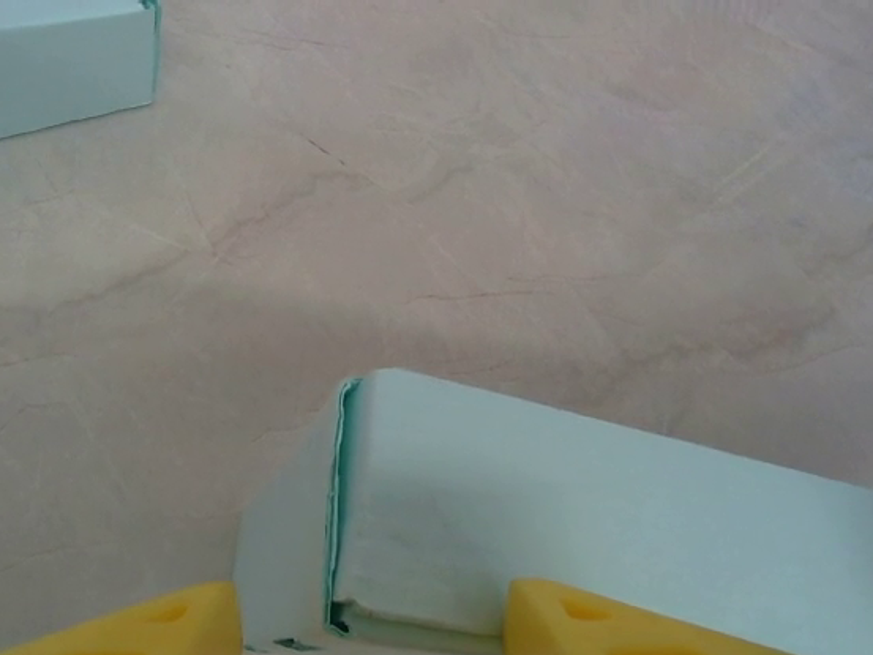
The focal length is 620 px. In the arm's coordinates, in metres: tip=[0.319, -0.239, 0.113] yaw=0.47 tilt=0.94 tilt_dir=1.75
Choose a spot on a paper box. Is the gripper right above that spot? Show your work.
Paper box: at (430, 490)
Where the gripper would land: (372, 615)
Error right in the picture ≈ 0.007 m
Error up in the picture ≈ 0.019 m
Picture right, in the arm's axes = (cos(yaw), sin(yaw)) = (cos(0.47), sin(0.47)) = (0.892, 0.453)
Picture up, in the arm's axes = (-sin(yaw), cos(yaw)) = (-0.453, 0.892)
Move = error right * picture right + error up * picture up = 0.007 * (0.892, 0.453) + 0.019 * (-0.453, 0.892) = (-0.002, 0.020) m
New position = tip + move = (0.319, -0.239) + (-0.002, 0.020) = (0.317, -0.219) m
Distance to move = sqrt((-0.002)^2 + 0.020^2) = 0.02010 m
Lined up (within 0.02 m)? 0.02010 >= 0.02, so no
